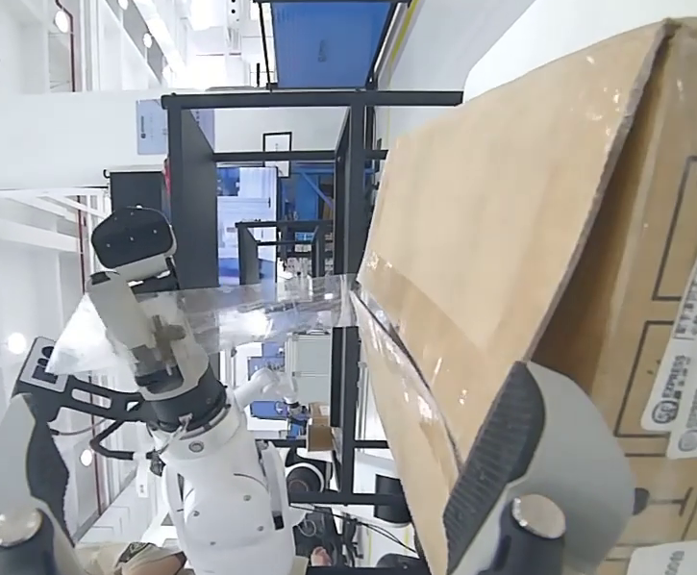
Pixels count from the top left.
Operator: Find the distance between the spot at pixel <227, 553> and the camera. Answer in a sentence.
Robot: From the look of it, the spot at pixel <227, 553> is 0.381 metres from the camera.
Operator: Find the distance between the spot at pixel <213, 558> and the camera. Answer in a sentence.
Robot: From the look of it, the spot at pixel <213, 558> is 0.380 metres from the camera.
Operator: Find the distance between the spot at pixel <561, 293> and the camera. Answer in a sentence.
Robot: From the look of it, the spot at pixel <561, 293> is 0.125 metres from the camera.
